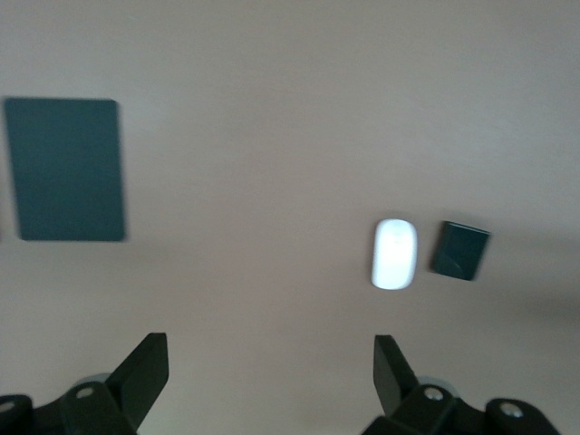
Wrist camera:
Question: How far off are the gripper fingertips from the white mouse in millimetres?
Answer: 403 millimeters

